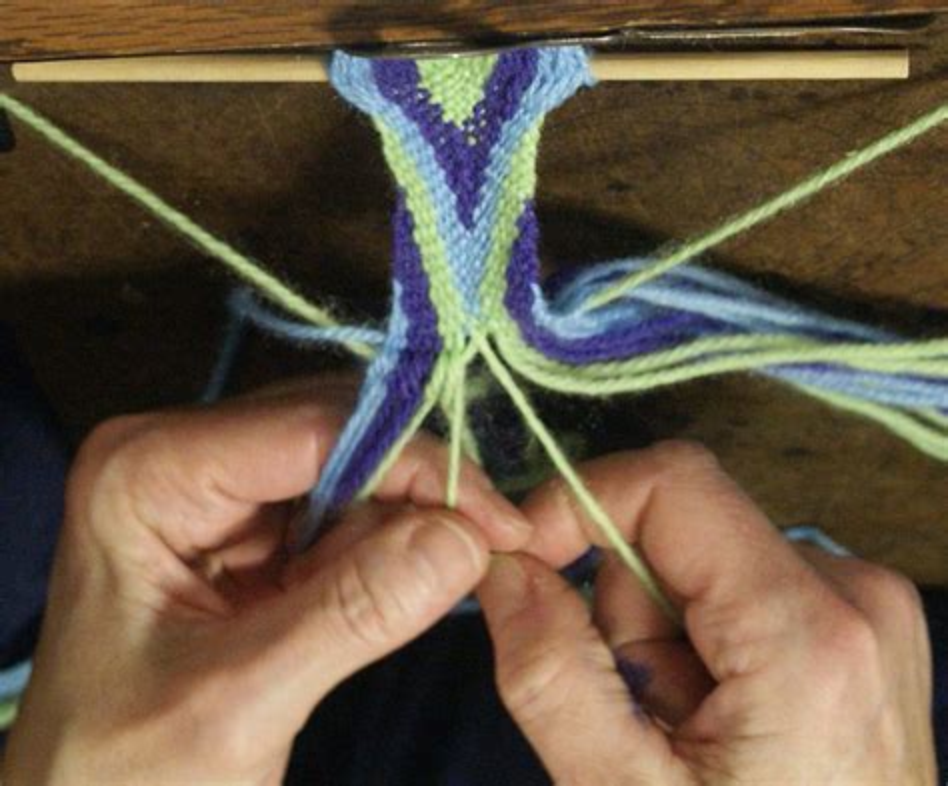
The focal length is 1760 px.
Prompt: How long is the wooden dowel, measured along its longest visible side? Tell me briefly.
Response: Based on the photo, the length of the wooden dowel is estimated at 21.0cm.

